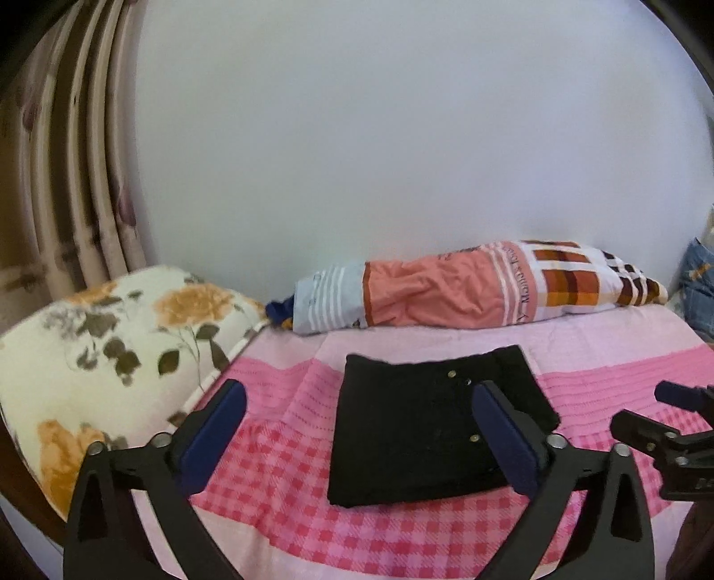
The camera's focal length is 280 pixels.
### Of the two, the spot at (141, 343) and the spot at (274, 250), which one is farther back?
the spot at (274, 250)

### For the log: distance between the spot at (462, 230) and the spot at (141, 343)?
694 mm

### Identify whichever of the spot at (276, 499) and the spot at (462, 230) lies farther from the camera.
the spot at (462, 230)

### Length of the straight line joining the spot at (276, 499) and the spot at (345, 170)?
610 mm

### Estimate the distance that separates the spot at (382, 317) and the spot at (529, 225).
425 mm

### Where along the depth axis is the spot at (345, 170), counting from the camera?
570 mm

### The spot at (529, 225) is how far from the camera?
553 mm

